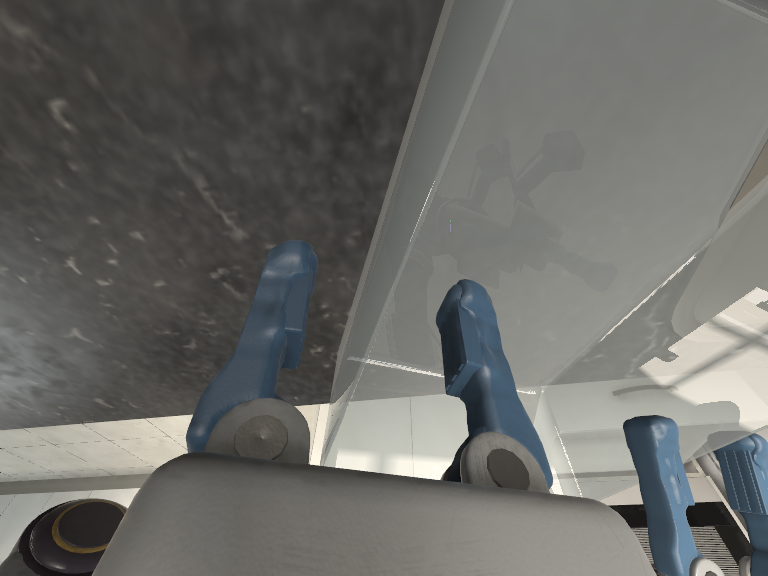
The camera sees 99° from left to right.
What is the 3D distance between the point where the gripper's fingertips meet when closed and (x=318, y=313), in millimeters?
146

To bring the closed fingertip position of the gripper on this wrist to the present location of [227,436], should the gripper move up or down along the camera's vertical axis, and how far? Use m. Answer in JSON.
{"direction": "down", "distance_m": 0.027}

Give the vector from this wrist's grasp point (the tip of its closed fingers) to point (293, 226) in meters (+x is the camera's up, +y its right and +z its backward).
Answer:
(0.038, -0.056, -0.084)

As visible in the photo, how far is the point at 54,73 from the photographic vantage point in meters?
0.15

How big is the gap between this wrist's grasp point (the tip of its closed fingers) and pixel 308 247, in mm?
31

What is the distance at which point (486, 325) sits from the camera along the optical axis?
4.29 inches

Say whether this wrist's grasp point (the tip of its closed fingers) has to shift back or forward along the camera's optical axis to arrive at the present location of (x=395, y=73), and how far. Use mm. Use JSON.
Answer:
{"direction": "forward", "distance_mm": 29}

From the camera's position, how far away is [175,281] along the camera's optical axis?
23.9cm

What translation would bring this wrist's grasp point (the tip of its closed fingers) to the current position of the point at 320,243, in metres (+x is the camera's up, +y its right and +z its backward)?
(0.029, -0.040, -0.092)

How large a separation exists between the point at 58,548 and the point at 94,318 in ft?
0.67

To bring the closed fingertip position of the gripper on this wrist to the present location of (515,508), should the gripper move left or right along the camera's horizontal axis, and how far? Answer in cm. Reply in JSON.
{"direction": "right", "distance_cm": 2.0}

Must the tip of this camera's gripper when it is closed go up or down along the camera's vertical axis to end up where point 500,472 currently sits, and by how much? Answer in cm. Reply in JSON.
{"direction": "down", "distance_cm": 3.8}

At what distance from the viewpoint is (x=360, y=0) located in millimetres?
135

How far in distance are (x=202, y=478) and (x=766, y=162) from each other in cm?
27.2

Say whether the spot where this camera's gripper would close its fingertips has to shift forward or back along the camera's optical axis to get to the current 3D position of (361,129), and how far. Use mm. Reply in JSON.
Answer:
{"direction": "forward", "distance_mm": 45}

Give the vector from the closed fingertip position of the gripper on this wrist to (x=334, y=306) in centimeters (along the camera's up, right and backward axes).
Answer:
(-1.5, -3.7, -13.0)

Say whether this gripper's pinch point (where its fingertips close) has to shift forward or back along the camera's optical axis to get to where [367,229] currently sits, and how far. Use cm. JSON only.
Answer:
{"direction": "forward", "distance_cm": 8.4}

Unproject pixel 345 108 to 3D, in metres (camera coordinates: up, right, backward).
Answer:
(0.088, -0.019, -0.162)

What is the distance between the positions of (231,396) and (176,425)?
2852mm

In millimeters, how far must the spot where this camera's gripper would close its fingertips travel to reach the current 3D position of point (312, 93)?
105
